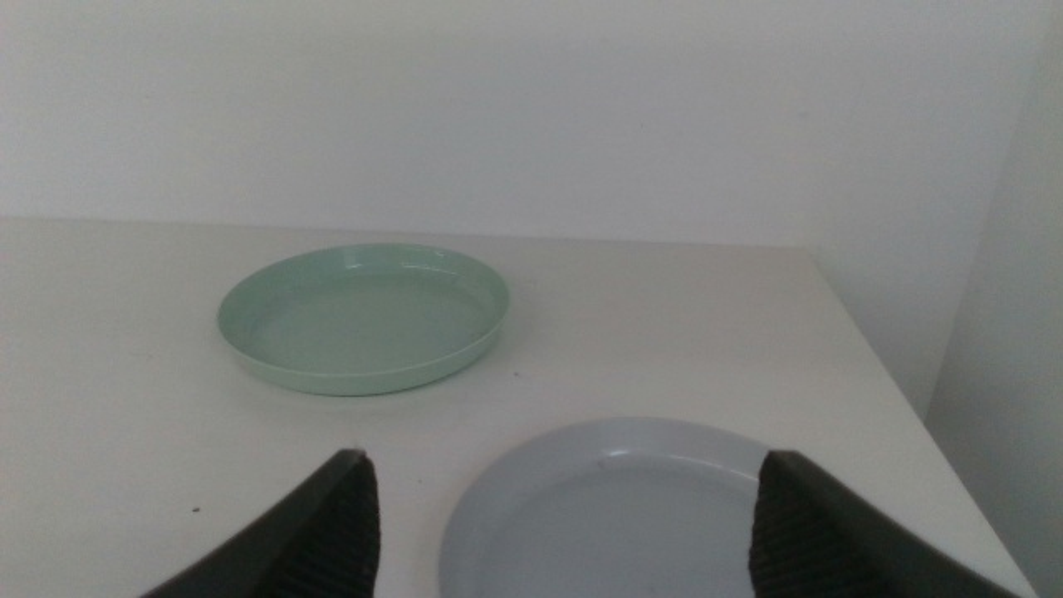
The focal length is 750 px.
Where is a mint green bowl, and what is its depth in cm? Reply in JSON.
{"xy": [367, 316], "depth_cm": 51.4}
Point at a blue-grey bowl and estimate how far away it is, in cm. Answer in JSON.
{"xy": [623, 509], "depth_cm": 35.1}
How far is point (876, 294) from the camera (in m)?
0.660
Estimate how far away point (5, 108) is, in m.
0.605
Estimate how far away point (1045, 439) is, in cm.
52.6
